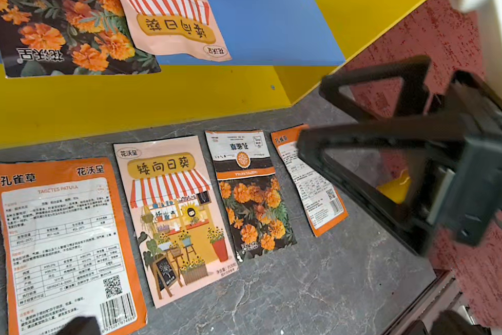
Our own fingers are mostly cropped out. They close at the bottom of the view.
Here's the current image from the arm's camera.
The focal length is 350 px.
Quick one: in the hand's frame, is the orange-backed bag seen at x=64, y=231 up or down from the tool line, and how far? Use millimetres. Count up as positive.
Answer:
-137
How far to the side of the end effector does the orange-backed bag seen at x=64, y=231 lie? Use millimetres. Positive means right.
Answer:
-189
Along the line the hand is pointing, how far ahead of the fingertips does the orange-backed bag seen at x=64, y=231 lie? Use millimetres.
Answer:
191
